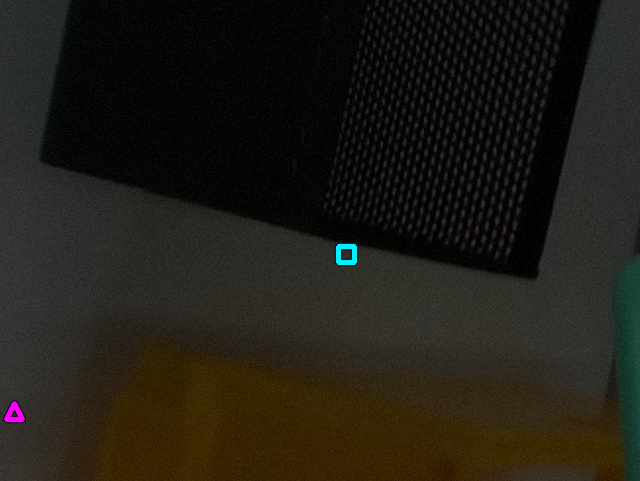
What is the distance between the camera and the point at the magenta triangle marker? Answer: 12.6 inches
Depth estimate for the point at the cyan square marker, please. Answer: 15.2 inches
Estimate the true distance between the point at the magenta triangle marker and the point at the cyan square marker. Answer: 4.6 inches
